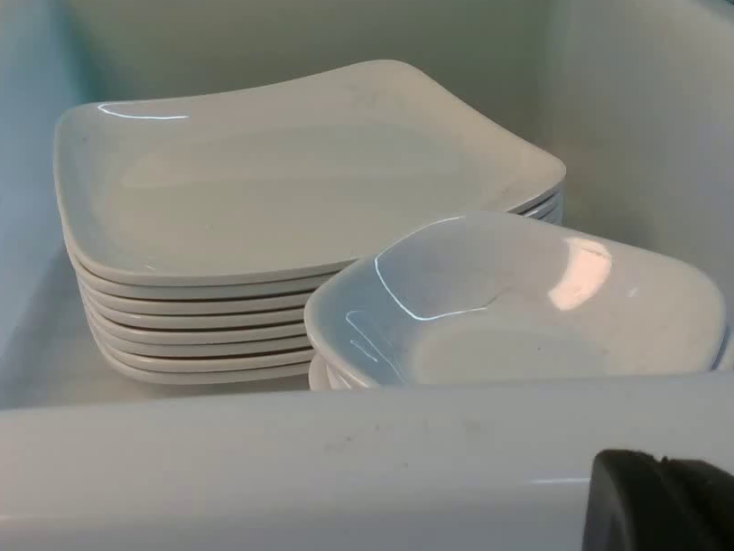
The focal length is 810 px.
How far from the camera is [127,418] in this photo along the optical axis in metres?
0.141

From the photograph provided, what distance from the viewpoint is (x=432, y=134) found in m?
0.470

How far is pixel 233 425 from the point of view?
140 mm

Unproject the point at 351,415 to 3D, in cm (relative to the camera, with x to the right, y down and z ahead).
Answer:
(-0.3, 2.4, 14.2)

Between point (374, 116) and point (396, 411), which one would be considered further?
point (374, 116)

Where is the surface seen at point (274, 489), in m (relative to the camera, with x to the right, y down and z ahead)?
(-0.015, 0.034, 0.130)

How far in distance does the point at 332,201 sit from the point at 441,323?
0.492ft

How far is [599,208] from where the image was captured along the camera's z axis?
478 millimetres

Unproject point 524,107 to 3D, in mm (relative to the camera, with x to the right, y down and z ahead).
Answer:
(113, -121, 592)

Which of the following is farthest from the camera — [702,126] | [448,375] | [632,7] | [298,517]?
[632,7]

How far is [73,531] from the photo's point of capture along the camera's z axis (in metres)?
0.126

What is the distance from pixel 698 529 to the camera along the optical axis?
94 mm

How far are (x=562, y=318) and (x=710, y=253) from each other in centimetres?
10.7

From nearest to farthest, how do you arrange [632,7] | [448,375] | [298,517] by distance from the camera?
[298,517] → [448,375] → [632,7]

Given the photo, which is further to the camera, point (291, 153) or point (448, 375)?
point (291, 153)

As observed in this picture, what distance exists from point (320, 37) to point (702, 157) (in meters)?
0.289

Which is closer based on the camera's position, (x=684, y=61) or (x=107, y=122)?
(x=684, y=61)

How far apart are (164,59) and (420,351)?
14.50 inches

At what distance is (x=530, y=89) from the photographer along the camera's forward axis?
1.920ft

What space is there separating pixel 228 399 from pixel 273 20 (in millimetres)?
453

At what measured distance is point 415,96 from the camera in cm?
49.9

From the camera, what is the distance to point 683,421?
14.0 cm
